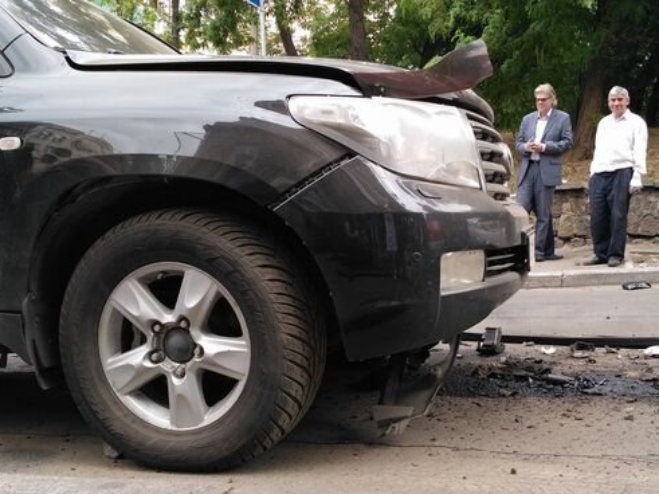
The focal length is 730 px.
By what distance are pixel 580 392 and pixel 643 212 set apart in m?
7.13

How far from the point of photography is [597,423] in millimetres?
2945

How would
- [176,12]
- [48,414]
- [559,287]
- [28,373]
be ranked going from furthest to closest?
[176,12]
[559,287]
[28,373]
[48,414]

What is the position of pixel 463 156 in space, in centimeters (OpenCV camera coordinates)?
(49, -33, 264)

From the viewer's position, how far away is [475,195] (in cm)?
261

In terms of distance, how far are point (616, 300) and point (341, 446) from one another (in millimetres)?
4234

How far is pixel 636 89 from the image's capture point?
781 inches

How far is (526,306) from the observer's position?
6.16 metres

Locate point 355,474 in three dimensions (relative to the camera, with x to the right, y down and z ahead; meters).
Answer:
(0.09, 0.79, 2.56)

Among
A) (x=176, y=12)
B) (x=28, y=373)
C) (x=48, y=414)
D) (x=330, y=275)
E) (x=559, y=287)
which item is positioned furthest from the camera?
(x=176, y=12)

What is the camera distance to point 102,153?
248 centimetres

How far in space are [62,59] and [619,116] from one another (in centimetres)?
669

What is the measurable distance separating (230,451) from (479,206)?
3.92 ft

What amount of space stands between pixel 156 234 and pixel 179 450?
730 mm

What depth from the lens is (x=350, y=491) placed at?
7.86 feet

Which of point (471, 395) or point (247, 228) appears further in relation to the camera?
point (471, 395)

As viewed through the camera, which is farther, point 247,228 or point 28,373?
point 28,373

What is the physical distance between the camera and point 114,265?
2.52m

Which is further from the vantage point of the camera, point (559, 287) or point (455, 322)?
point (559, 287)

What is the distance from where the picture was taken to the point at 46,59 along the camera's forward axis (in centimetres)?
274

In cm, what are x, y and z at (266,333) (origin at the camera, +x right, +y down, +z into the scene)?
(-20, 28, 237)

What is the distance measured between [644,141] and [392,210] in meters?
6.45

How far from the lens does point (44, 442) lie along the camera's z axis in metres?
3.03
